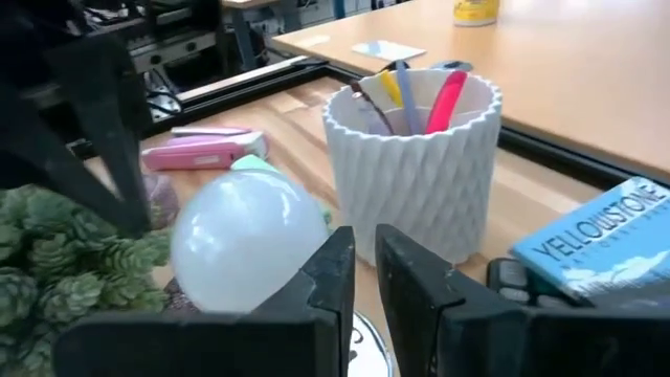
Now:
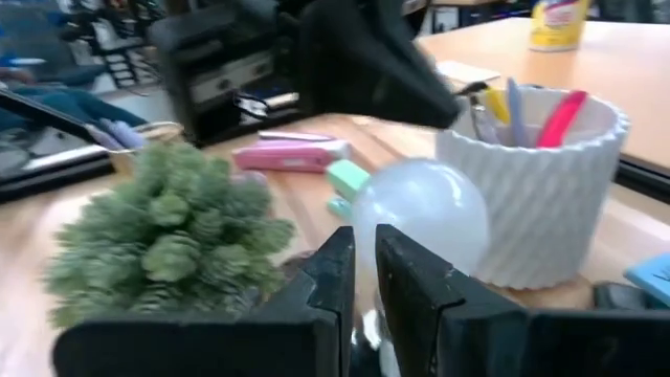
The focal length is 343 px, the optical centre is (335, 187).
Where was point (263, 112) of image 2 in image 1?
[177, 107]
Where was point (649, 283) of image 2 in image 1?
[530, 259]
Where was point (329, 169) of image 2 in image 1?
[233, 165]
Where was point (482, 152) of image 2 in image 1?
[359, 143]
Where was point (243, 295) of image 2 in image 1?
hidden
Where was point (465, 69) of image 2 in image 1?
[392, 48]
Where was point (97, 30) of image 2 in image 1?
out of view
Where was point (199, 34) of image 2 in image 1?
out of view
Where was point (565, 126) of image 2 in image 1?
[451, 107]
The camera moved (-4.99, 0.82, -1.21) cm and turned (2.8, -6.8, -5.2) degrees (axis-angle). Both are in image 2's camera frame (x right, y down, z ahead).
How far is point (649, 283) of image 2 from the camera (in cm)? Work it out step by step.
In image 1: (530, 259)
Lens distortion: small
Without the rotation = (530, 259) rotated by (-2.8, 6.8, 5.2) degrees = (582, 304)
Shift in x = 582 - 649 = -67 px
Pixels from centre = 582 - 335 = 247 px
Depth = (focal length * move right - pixels from centre * move ahead) / shift = (343 * (-4.99) - 247 * (-1.21)) / (-67) = (-1711.57 - (-298.87)) / (-67) = -1412.7 / (-67) = 21.1 cm
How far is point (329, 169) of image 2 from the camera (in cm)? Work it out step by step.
In image 1: (233, 165)
Lens distortion: small
Without the rotation = (233, 165) rotated by (-2.8, 6.8, 5.2) degrees = (278, 175)
Shift in x = 278 - 329 = -51 px
Pixels from centre = 278 - 335 = -57 px
Depth = (focal length * move right - pixels from centre * move ahead) / shift = (343 * (-4.99) - (-57) * (-1.21)) / (-51) = (-1711.57 - 68.97) / (-51) = -1780.54 / (-51) = 34.9 cm
